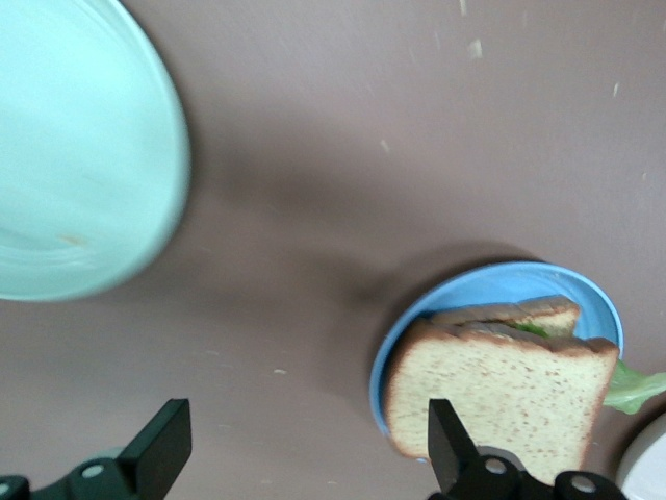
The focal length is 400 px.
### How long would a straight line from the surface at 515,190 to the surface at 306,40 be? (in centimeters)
They're about 15.8 cm apart.

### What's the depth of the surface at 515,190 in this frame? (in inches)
Somewhere near 10.2 in.

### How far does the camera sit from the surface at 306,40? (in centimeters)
Around 21.1 cm.

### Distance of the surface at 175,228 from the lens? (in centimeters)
The depth is 24.8 cm.

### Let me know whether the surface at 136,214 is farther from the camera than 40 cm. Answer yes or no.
No

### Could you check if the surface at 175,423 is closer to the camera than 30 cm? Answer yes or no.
Yes

